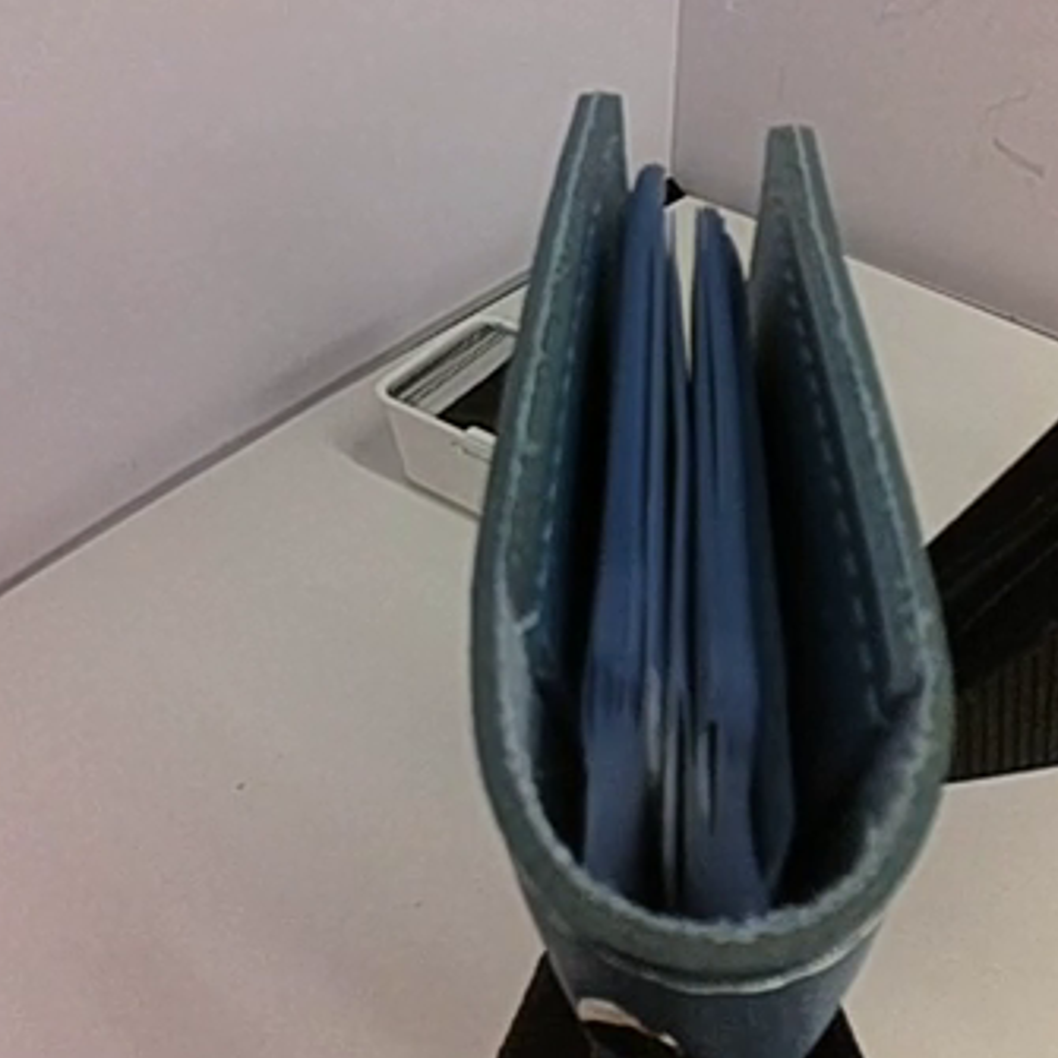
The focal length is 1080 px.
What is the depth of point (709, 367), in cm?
8.1
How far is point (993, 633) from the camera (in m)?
0.099
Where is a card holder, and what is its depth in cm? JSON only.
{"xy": [746, 949], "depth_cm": 4.4}
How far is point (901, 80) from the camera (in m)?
0.780
